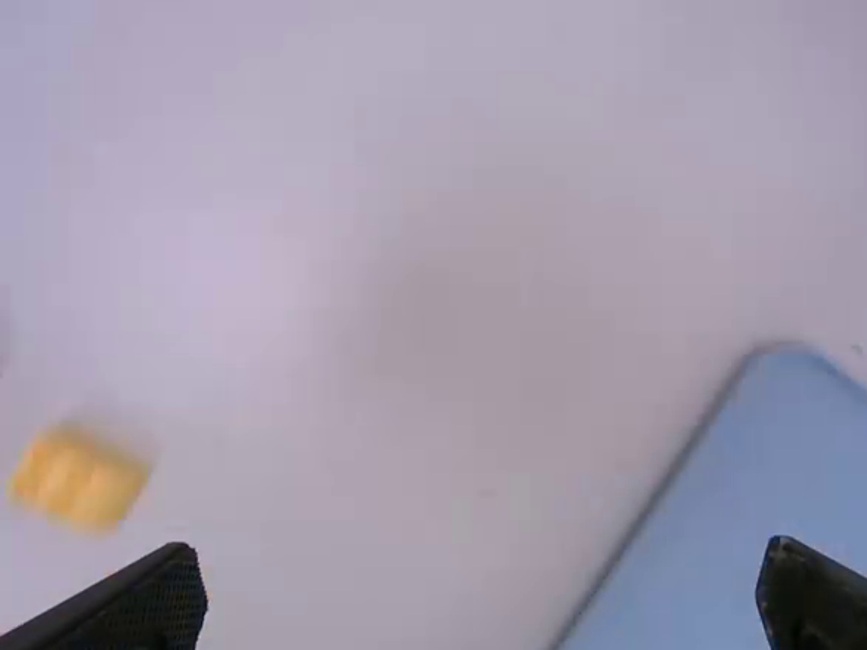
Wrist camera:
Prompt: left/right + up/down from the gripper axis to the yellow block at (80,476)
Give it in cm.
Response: 19 centimetres left; 9 centimetres down

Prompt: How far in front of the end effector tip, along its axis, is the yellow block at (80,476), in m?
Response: 0.15 metres

